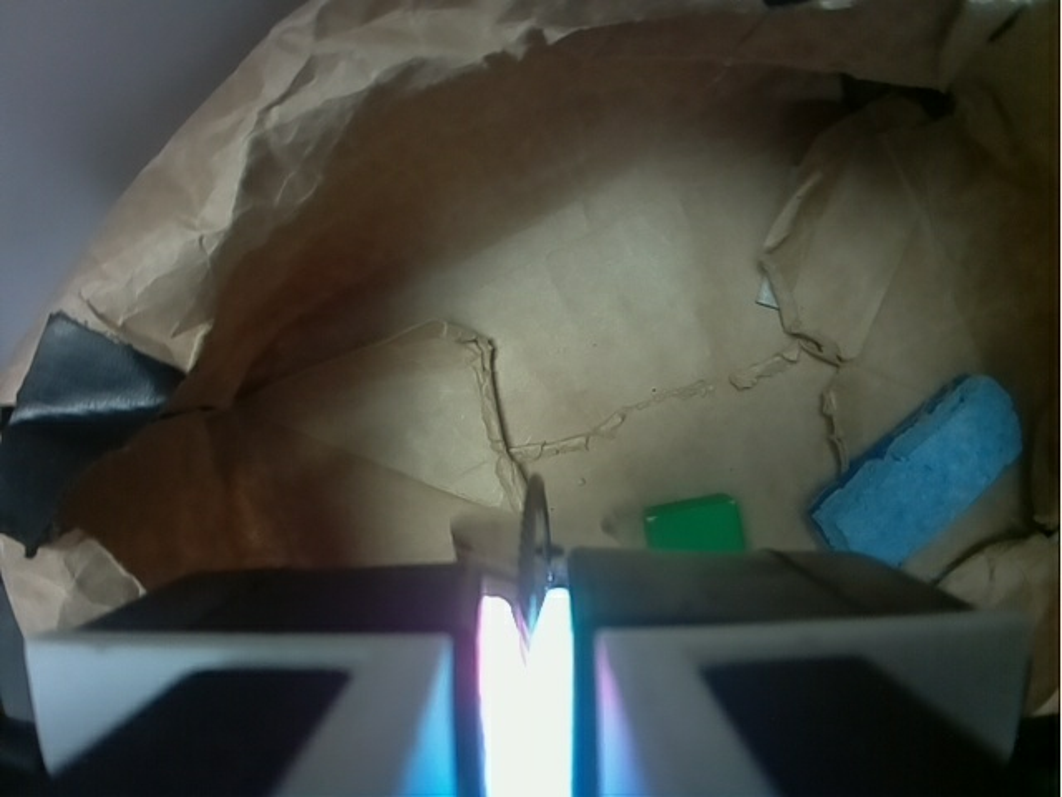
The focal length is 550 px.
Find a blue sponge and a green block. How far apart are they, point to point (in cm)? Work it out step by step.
Blue sponge: at (908, 488), depth ≈ 15.2 cm
Green block: at (699, 523), depth ≈ 17.4 cm
Difference across the image ≈ 5.6 cm
Depth difference = 17.4 - 15.2 = 2.2 cm
Total distance = sqrt(difference across the image^2 + depth difference^2) = sqrt(5.6^2 + 2.2^2) = 6.0 cm
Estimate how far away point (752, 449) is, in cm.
17.9
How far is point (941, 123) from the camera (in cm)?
14.4
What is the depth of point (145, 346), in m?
0.09
